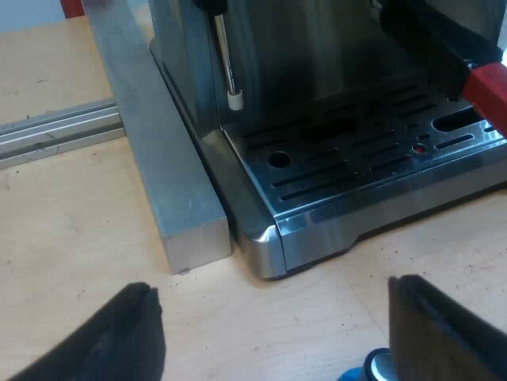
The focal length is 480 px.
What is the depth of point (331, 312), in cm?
36.5
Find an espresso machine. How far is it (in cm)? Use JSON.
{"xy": [317, 214], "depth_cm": 35.9}
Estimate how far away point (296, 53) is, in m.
0.404
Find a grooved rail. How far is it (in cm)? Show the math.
Pixel: (55, 131)
Opposite edges: (52, 112), (63, 152)
Span in the image = √((63 - 52)² + (152 - 112)²) = 41 px
Physical span ≈ 4.2 cm
Distance = focal length × physical span / span in the image = 480 × 4.2 / 41 = 49.2 cm
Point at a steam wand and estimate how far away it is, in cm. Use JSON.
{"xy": [227, 63], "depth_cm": 37.9}
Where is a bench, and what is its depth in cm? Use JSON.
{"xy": [71, 238], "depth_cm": 42.0}
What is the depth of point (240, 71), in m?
0.393
